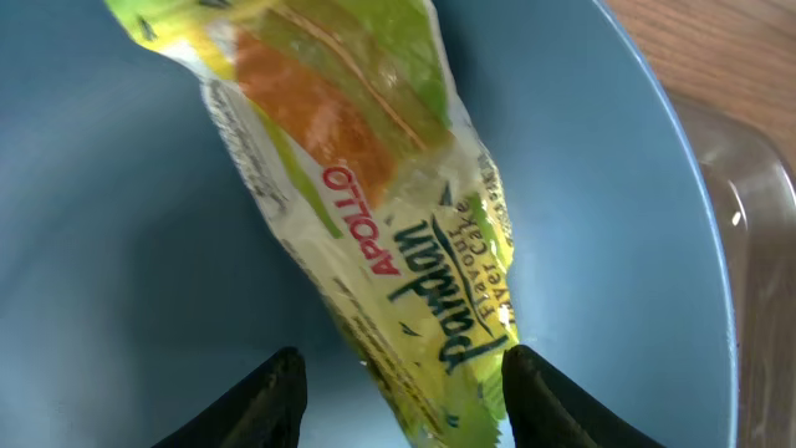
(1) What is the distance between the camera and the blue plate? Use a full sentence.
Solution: The camera sees the blue plate at a depth of 9.3 centimetres.
